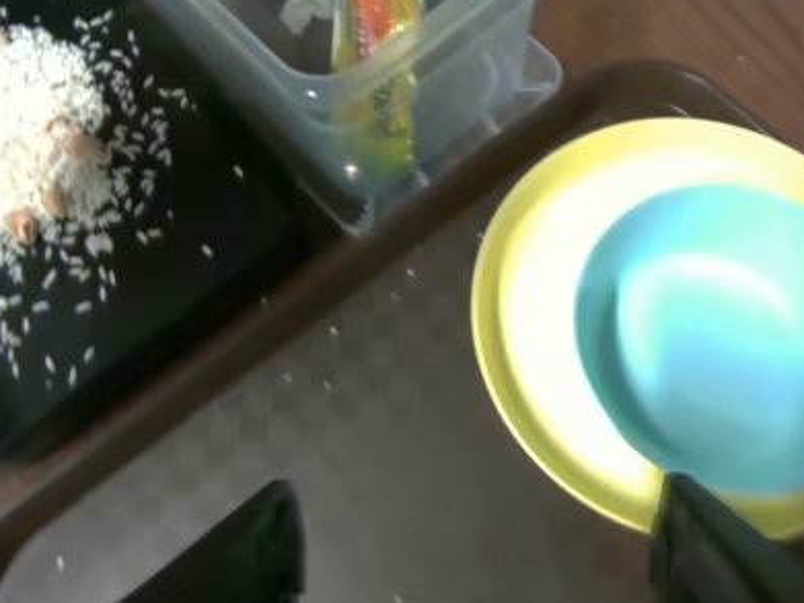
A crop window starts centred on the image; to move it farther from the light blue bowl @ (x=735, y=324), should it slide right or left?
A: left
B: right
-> A: left
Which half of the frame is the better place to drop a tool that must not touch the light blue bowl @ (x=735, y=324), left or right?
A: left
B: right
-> A: left
